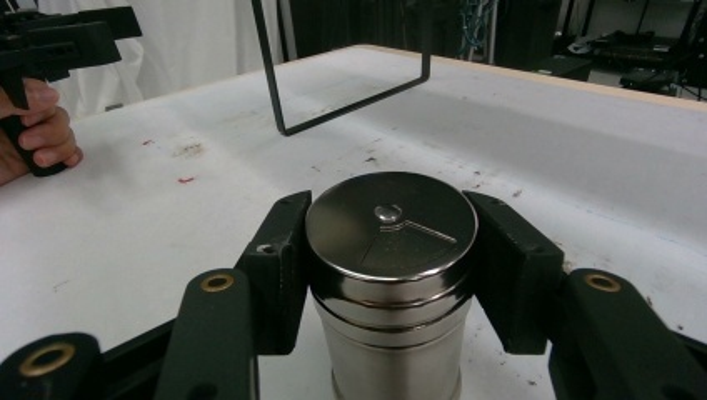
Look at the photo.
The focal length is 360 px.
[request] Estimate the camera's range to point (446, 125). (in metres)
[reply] Somewhere near 0.313 m.
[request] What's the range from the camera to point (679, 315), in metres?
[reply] 0.146 m or so.
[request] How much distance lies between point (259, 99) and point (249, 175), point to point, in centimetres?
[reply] The distance is about 17.2 cm.
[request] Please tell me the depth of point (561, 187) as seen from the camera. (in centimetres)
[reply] Somewhere near 22.5 cm.
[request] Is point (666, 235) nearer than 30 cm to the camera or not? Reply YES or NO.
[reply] YES
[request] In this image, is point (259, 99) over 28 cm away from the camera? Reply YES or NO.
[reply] YES
